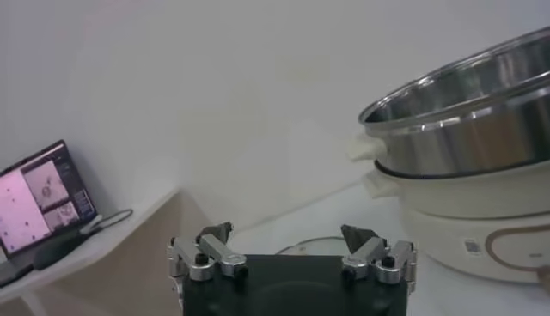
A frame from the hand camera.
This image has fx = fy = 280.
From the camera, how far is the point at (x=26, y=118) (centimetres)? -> 80.3
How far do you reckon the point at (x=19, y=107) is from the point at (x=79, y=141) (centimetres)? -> 19.1
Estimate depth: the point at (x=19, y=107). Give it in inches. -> 31.4
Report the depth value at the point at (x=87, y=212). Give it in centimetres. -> 79.1
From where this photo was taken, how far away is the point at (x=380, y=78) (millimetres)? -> 691
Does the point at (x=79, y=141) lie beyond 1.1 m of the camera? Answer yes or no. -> no
